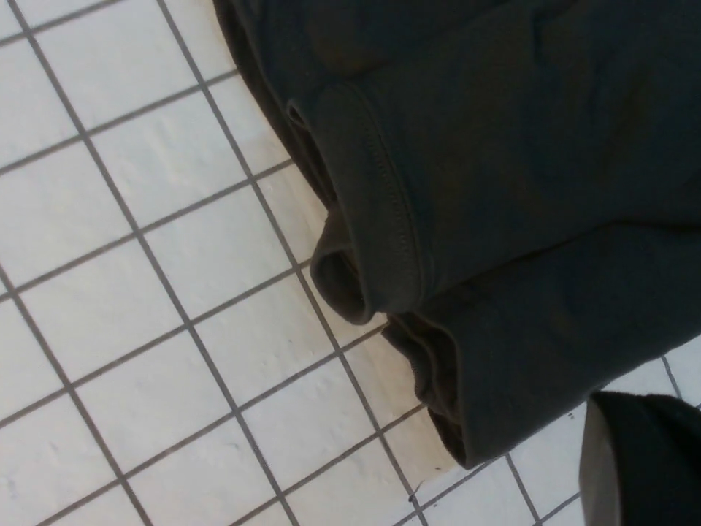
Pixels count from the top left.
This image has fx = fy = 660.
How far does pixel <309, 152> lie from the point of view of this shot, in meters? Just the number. 0.259
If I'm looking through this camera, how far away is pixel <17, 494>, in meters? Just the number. 0.246
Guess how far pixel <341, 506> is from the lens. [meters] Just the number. 0.278
